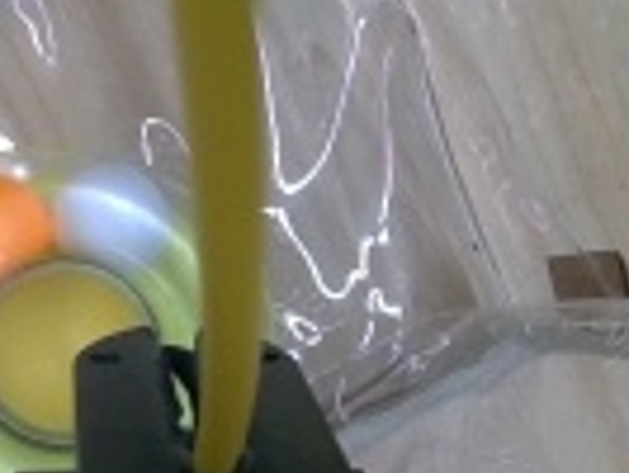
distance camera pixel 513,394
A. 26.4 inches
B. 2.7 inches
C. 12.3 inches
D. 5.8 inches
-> C.
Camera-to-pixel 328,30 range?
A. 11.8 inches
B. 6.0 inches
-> A.
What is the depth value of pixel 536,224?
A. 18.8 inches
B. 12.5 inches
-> B.
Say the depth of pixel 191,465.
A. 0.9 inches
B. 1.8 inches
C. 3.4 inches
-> C.
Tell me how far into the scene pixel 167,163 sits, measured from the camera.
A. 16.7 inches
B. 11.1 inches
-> B.
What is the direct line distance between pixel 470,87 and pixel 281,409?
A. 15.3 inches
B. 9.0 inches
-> B.
